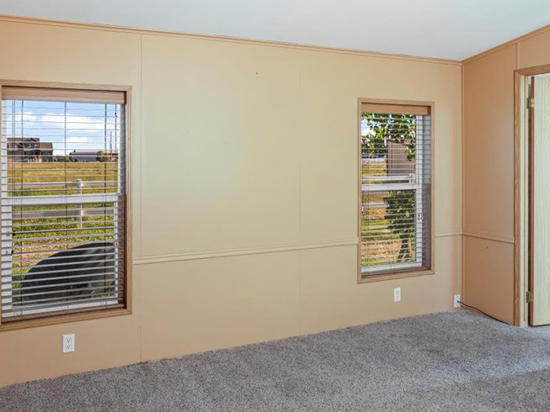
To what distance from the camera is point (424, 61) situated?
4645 millimetres

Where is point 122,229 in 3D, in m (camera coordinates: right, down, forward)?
(-1.09, 0.17, 3.65)

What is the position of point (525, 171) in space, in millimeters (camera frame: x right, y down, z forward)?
(2087, -281, 4193)

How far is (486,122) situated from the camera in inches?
178

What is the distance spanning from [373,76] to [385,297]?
77.0 inches

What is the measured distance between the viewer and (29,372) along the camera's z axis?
3286 mm

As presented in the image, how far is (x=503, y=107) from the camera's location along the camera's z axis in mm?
4329

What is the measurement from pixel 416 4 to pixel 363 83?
1.12m

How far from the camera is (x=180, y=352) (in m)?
3.71

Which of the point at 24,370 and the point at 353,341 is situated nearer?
the point at 24,370

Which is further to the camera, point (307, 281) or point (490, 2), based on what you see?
point (307, 281)

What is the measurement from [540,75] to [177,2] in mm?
2899

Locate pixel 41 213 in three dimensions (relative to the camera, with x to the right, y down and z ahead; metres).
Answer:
(-1.56, 0.05, 3.42)

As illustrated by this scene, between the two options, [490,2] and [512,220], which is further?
[512,220]

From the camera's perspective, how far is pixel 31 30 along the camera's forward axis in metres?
3.34

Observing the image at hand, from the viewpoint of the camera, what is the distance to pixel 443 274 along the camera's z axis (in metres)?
4.74

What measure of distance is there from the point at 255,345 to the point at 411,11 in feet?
8.74

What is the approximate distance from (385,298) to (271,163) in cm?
162

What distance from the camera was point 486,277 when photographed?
4.53 m

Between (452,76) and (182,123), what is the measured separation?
2.63 m

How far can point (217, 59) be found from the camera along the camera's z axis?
387cm
